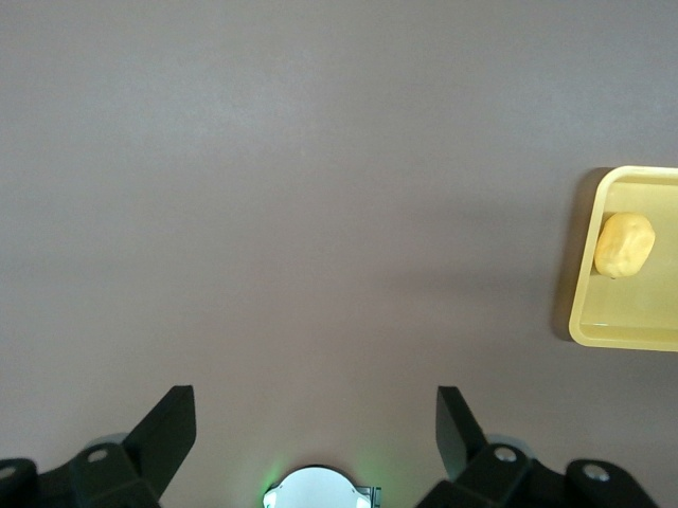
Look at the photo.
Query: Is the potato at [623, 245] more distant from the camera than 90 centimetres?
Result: No
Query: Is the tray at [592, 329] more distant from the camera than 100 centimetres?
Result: No
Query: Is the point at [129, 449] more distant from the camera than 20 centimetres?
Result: No
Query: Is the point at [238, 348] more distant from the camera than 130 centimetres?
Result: No
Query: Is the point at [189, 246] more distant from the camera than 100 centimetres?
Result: No
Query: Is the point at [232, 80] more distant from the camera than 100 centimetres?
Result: No
